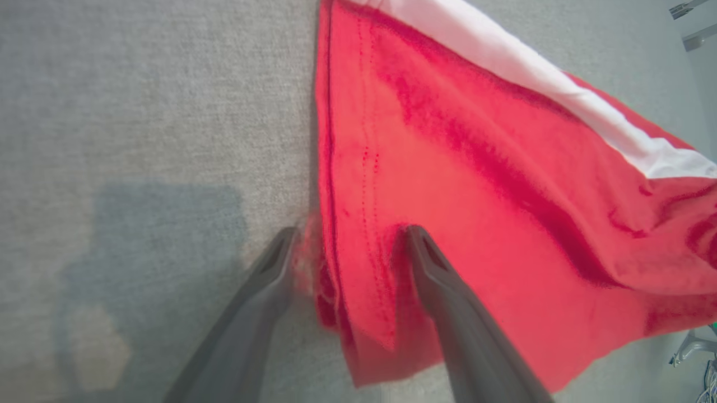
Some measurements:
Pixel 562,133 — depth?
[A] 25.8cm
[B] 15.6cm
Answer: B
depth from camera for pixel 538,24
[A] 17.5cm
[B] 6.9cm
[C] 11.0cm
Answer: A
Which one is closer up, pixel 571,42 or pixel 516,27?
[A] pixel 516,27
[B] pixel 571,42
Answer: A
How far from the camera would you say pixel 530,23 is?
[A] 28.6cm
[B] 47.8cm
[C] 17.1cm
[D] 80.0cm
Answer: C
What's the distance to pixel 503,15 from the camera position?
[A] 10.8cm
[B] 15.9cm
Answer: B
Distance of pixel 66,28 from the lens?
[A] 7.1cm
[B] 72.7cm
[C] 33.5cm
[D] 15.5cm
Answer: A
